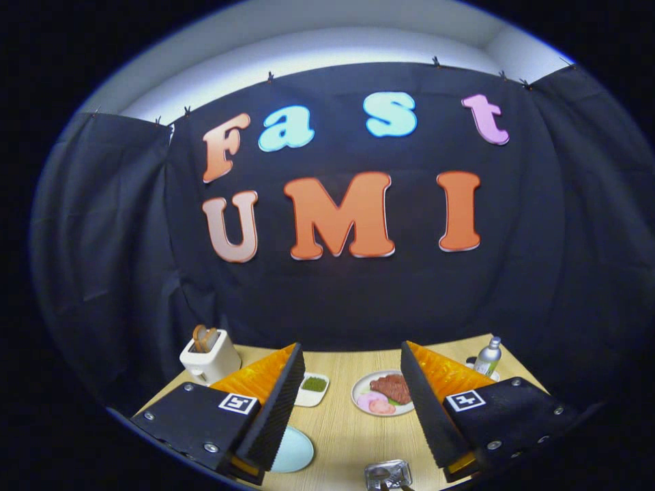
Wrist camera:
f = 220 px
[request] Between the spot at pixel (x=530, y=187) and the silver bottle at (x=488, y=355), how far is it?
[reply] 71.6 centimetres.
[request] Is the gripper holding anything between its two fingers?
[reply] No, the gripper is open and there is nothing held between its fingers.
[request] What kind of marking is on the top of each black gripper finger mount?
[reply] Each one has a square black-and-white marker on it.
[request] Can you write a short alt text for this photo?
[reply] A fisheye view past an open two-finger gripper shows a wooden table with food and kitchen items in front of a dark curtain with colourful letters on it.
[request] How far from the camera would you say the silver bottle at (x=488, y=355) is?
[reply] 35.7 centimetres.
